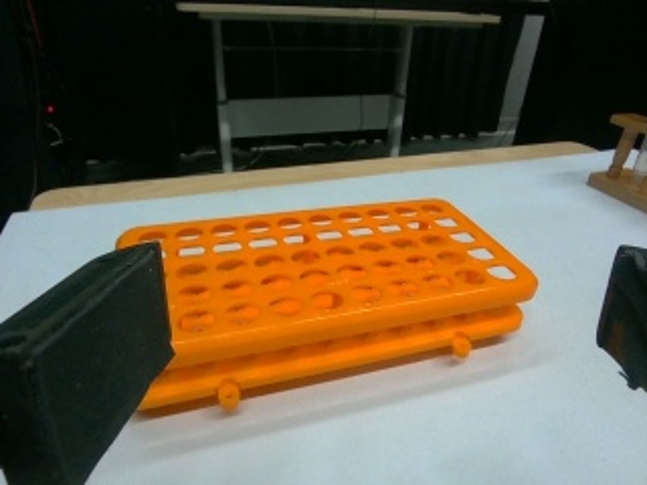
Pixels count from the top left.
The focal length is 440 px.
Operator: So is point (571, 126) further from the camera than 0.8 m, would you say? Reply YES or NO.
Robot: YES
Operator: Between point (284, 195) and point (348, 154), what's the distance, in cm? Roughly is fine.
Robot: Looks like 187 cm.
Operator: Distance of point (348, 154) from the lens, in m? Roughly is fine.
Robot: About 2.28 m from the camera.
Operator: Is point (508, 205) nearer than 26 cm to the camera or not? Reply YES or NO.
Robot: NO
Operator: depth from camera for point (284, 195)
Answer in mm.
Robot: 463 mm, roughly.
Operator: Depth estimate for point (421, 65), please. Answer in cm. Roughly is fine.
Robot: Point (421, 65) sits about 231 cm away.
